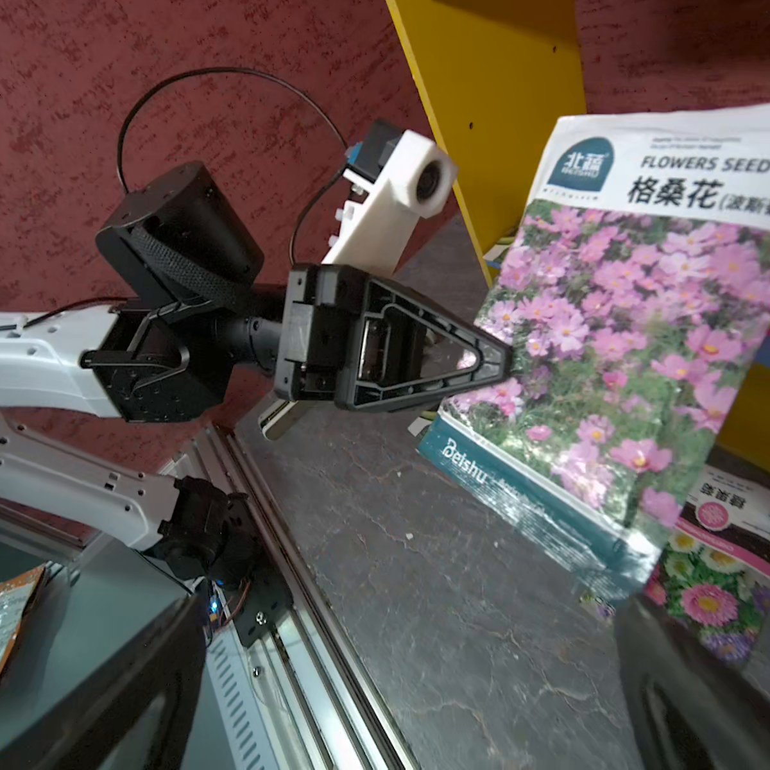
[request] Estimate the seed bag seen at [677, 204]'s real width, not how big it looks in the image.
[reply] Maybe 4.0 inches.
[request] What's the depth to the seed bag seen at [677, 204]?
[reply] I'd estimate 6.3 inches.
